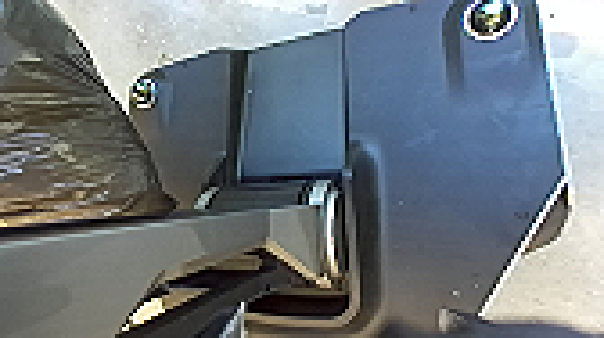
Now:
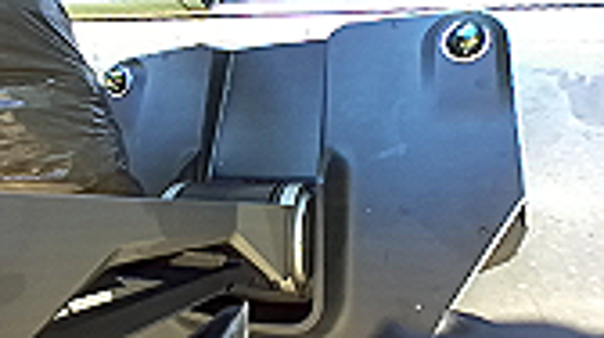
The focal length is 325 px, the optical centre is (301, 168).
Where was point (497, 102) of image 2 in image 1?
[530, 79]
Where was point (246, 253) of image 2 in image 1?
[280, 256]
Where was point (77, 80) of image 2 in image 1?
[108, 104]
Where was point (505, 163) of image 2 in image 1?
[541, 143]
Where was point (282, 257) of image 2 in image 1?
[315, 255]
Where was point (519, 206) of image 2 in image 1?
[560, 187]
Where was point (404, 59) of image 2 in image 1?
[425, 42]
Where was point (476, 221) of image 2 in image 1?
[513, 205]
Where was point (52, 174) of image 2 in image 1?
[93, 199]
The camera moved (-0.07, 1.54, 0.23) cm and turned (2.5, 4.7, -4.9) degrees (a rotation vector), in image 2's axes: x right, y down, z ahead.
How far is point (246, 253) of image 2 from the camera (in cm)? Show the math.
Same point in image 1: (280, 256)
Lens distortion: small
Corrected for the turn = (280, 256) rotated by (-2.5, -4.7, 4.9) degrees = (244, 269)
Shift in y = 269 - 253 = 16 px
Pixels from centre = 269 - 168 = 101 px
Depth = (focal length × move down - pixels from centre × move ahead) / shift = (325 × 1.54 - 101 × 0.23) / 16 = (500.5 - 23.23) / 16 = 477.27 / 16 = 29.8 cm
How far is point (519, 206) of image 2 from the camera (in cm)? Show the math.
Same point in image 1: (560, 187)
Lens distortion: small
Corrected for the turn = (560, 187) rotated by (-2.5, -4.7, 4.9) degrees = (517, 220)
Shift in y = 220 - 206 = 14 px
Pixels from centre = 220 - 168 = 52 px
Depth = (focal length × move down - pixels from centre × move ahead) / shift = (325 × 1.54 - 52 × 0.23) / 14 = (500.5 - 11.96) / 14 = 488.54 / 14 = 34.9 cm
